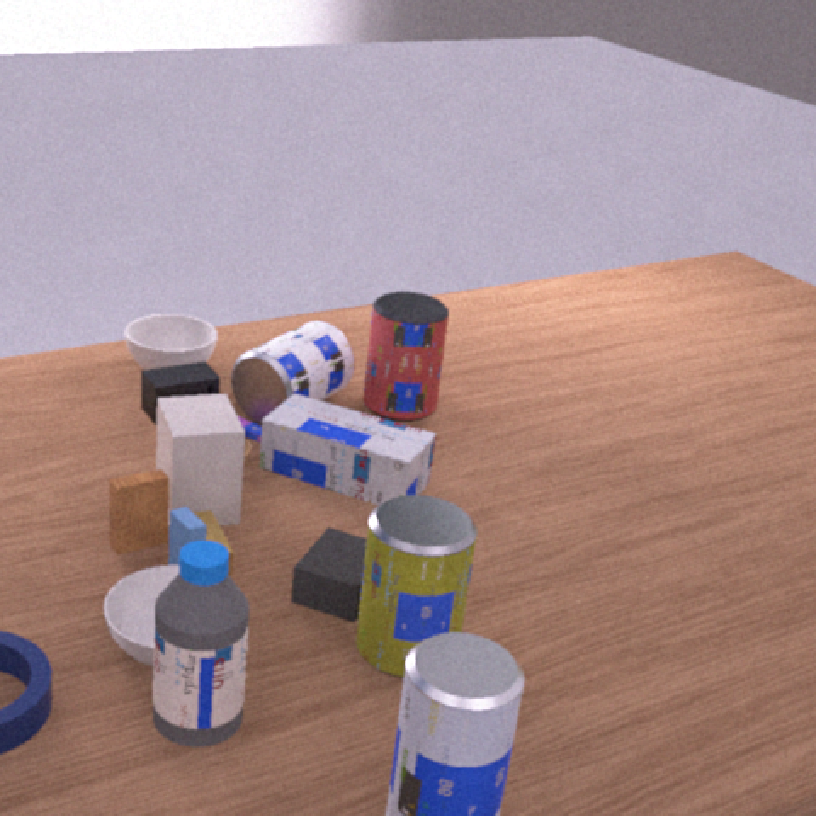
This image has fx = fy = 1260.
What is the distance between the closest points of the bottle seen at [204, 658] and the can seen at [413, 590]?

Roughly 10 centimetres

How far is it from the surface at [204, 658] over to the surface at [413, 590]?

Roughly 15 centimetres

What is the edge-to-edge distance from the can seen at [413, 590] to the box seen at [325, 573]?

Roughly 1 centimetre

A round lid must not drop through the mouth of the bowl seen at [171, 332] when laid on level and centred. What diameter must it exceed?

Roughly 9 centimetres

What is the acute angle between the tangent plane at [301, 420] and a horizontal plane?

Roughly 1 degree

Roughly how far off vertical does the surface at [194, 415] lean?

Roughly 90 degrees

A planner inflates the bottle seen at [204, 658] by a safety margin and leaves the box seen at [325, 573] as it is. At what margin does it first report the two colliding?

Roughly 12 centimetres

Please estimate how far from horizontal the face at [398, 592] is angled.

Roughly 90 degrees

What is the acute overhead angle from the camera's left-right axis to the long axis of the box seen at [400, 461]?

Roughly 22 degrees

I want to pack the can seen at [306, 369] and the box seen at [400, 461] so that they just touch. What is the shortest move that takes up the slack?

Roughly 1 centimetre

